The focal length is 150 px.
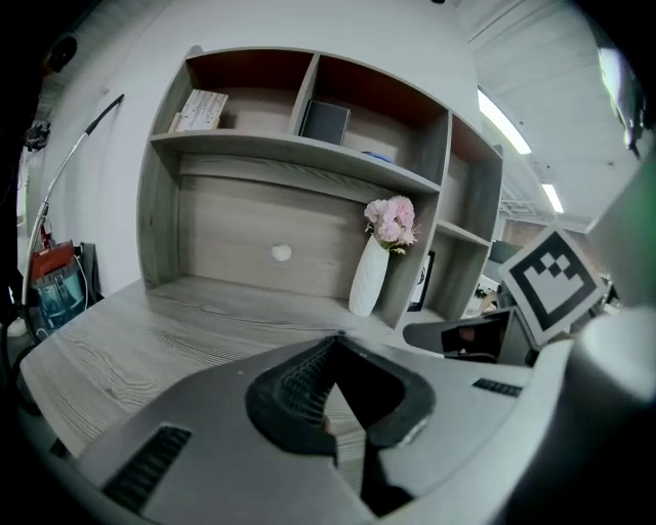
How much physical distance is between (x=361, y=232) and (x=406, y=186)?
6.29 inches

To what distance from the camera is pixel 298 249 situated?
0.394m

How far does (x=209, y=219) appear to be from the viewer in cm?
33.1

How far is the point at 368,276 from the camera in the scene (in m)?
0.352

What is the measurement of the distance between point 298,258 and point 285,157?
0.794ft

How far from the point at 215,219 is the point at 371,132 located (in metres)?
0.460

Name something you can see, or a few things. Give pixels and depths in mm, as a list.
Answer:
- small round knob (281, 251): 388 mm

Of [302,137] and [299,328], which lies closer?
[302,137]

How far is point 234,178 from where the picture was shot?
1.032ft

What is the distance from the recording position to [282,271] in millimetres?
401

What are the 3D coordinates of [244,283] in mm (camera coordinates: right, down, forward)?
(-240, 60, 391)

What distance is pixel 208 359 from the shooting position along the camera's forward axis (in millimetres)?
169

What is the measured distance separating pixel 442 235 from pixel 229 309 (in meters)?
0.626

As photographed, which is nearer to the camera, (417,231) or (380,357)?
(380,357)

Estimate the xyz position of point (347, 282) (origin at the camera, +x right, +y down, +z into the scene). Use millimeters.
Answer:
(46, 59, 437)

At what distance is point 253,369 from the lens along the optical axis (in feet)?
0.198

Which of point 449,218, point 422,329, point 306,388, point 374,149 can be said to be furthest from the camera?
point 449,218

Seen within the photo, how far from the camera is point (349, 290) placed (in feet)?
1.457
